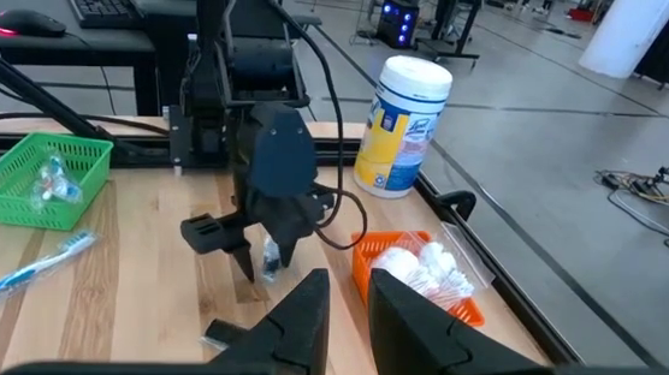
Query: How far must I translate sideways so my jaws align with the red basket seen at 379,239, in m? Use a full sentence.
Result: To line the gripper up with the red basket seen at 379,239, it needs to move 0.079 m to the right.
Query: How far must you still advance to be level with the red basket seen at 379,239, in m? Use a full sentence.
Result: The along-axis distance from the fingertips to the red basket seen at 379,239 works out to 0.380 m.
